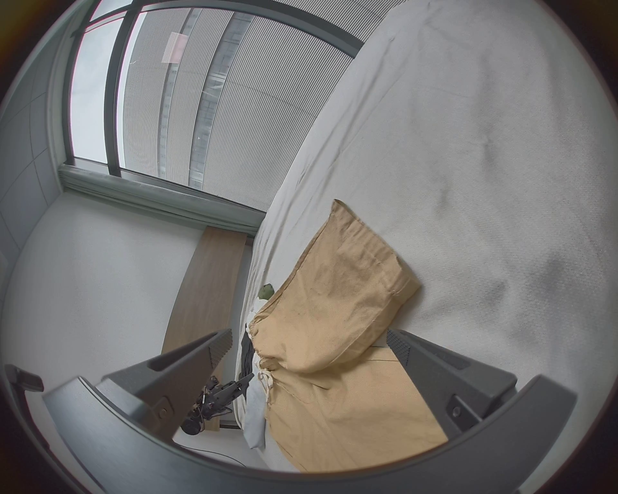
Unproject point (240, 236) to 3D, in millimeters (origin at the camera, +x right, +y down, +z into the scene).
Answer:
(-623, -99, 1453)

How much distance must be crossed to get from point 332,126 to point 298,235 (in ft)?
1.30

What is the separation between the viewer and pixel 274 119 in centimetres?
91.6

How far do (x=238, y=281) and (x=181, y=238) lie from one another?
65.9 centimetres

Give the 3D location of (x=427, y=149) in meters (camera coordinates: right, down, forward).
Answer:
(0.144, -0.120, 0.157)

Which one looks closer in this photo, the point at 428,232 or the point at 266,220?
the point at 428,232

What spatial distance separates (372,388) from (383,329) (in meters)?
0.06

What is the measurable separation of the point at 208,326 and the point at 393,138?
125.1 centimetres

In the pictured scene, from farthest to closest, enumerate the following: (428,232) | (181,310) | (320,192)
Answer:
1. (181,310)
2. (320,192)
3. (428,232)

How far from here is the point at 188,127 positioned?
2.847ft

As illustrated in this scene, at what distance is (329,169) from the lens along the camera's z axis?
1.332ft

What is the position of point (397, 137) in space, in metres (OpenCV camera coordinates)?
(0.137, -0.169, 0.208)

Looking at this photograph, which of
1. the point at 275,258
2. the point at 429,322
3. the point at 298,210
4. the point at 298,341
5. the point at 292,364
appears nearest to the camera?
the point at 429,322

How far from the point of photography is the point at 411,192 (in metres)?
0.17

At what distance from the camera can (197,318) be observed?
0.91 meters

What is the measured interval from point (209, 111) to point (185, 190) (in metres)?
0.70

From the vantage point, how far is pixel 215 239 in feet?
4.36

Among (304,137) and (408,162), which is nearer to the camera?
(408,162)

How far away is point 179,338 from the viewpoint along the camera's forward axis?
786 millimetres

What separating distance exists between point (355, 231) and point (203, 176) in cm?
142.7

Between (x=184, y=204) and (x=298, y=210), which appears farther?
(x=184, y=204)

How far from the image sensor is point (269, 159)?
1121 mm

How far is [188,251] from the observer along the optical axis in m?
1.23
